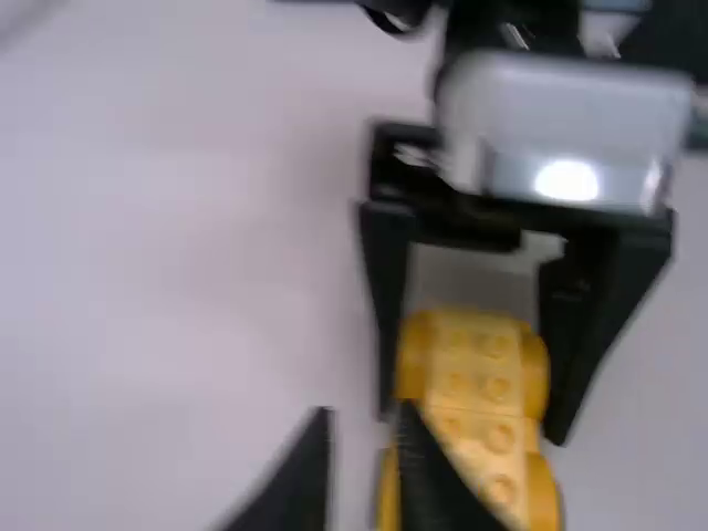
- Does the spot at <38, 280> sit beyond the 21 inches mark from the camera?
- No.
- What is the true 3D distance from the spot at <459, 423> to the spot at <66, 392>? Round it.
- Around 7 inches.
- Could you estimate how far the spot at <66, 392> is from the camera? Round it.
- Around 8 inches.
- How much extra depth does the spot at <214, 310> have over the spot at <459, 423>? Round it.
- Around 3 inches.
- Distance of the spot at <263, 80> from the lens? Round it.
- Around 14 inches.
- Please determine how far apart the spot at <38, 280> and the spot at <263, 80> are. Round it.
- Around 8 inches.
